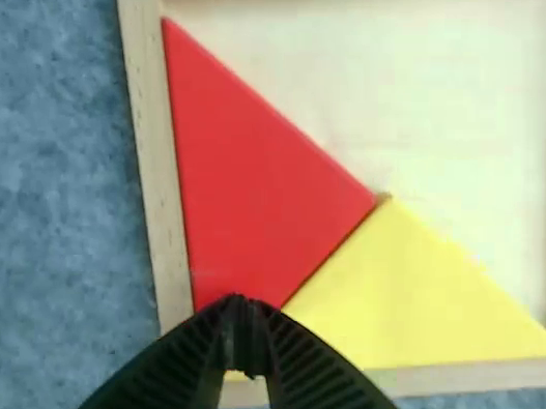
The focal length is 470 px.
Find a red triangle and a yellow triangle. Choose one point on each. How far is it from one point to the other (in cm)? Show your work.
Red triangle: at (249, 190), depth ≈ 11.5 cm
Yellow triangle: at (415, 300), depth ≈ 12.2 cm
Gap in the image plane ≈ 5.2 cm
Depth gap = 12.2 − 11.5 = 0.7 cm
Distance = √(gap in the image plane² + depth gap²) = √(5.2² + 0.7²) = 5.2 cm
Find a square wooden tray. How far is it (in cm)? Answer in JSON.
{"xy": [145, 158], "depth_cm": 11.4}
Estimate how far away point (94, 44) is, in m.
0.116
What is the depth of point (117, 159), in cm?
12.2
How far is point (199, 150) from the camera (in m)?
0.113
